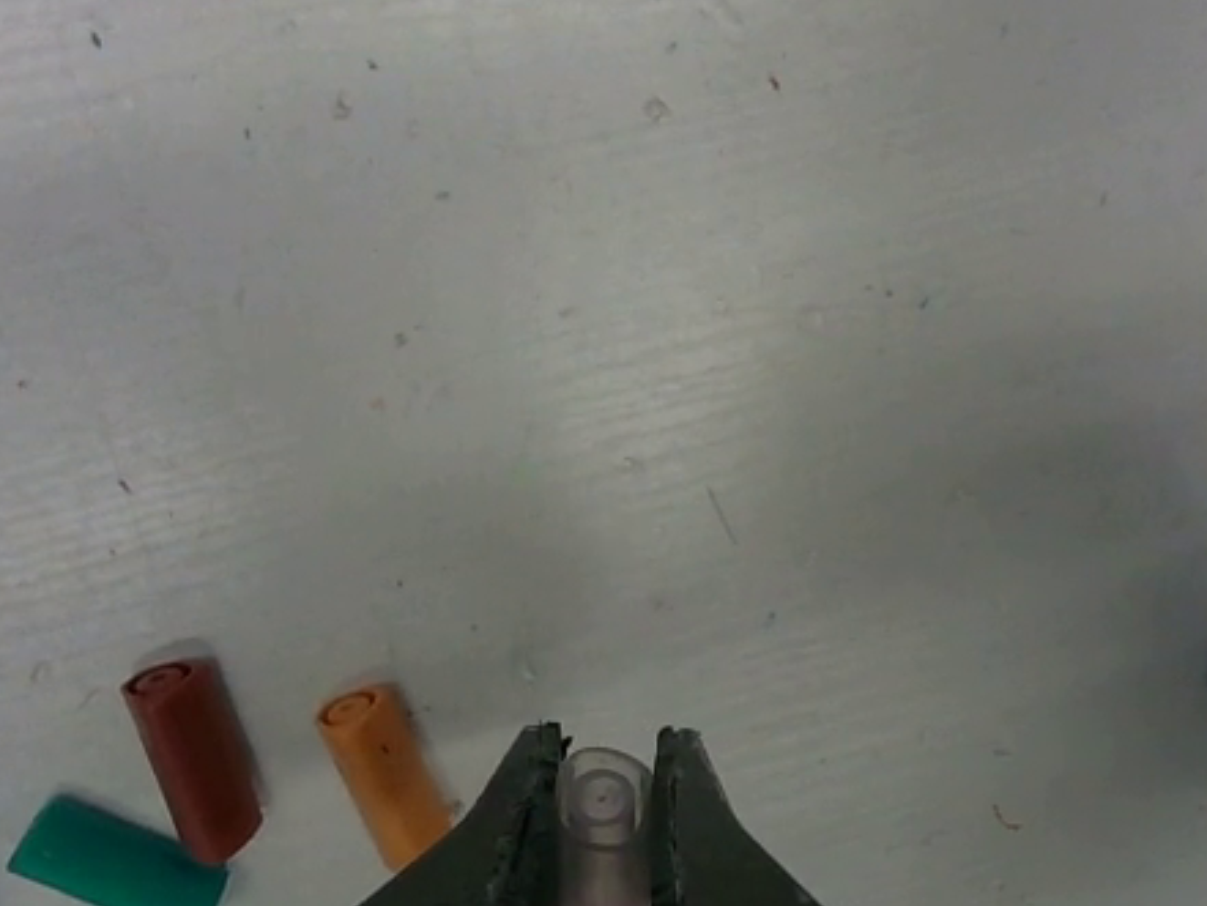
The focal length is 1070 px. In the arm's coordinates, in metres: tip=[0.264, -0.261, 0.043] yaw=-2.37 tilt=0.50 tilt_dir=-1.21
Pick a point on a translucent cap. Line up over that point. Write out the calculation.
Translucent cap: at (600, 866)
Spot straight below the gripper: (597, 637)
Offset right in the picture ≈ -0.007 m
Offset up in the picture ≈ -0.002 m
Picture right, in the arm's axes = (cos(yaw), sin(yaw)) = (cos(-2.37), sin(-2.37)) = (-0.717, -0.697)
Picture up, in the arm's axes = (-sin(yaw), cos(yaw)) = (0.697, -0.717)
Move = offset right · picture right + offset up · picture up = -0.007 · (-0.717, -0.697) + (-0.002) · (0.697, -0.717) = (0.004, 0.006) m
Goal = tip + move = (0.264, -0.261) + (0.004, 0.006) = (0.268, -0.255) m
Distance to move = √(0.004² + 0.006²) = 0.007 m
Lined up to begin with (within 0.02 m)? 0.007 < 0.02, so yes
